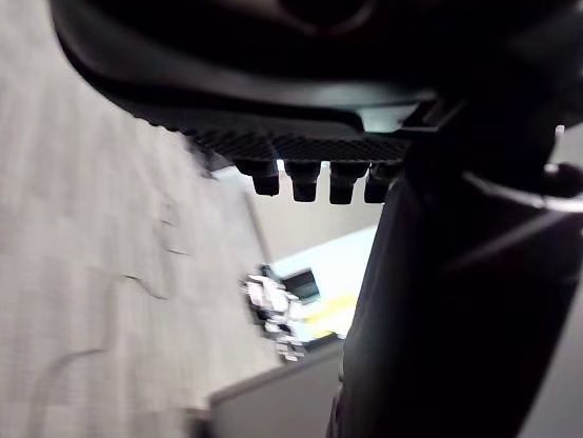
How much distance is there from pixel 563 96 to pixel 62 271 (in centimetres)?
103.2

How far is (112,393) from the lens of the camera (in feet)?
2.707

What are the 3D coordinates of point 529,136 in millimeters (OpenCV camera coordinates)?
(39, -13, 49)

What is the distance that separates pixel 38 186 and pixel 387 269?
3.477 feet

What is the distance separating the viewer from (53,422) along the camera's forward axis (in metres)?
0.647

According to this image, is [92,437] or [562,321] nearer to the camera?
[562,321]

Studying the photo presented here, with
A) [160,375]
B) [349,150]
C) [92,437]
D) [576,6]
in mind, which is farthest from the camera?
[160,375]

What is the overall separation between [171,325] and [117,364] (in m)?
0.286

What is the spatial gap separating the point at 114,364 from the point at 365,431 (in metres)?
1.022

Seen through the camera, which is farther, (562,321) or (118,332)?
(118,332)

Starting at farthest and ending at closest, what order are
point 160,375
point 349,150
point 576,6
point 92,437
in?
point 160,375 → point 92,437 → point 349,150 → point 576,6

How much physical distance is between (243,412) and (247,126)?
0.983 meters

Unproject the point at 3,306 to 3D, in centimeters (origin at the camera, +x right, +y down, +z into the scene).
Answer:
(-59.0, 18.2, 67.5)

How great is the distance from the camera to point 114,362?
0.879 meters

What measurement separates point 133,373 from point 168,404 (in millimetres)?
175

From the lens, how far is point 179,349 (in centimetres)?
115.3

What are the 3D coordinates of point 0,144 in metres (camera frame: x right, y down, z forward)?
(-0.692, -0.174, 0.817)

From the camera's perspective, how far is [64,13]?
51 mm

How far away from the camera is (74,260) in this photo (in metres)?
0.895

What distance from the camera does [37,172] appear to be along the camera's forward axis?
887mm

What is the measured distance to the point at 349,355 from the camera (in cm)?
6.5

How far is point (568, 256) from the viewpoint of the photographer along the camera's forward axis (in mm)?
42
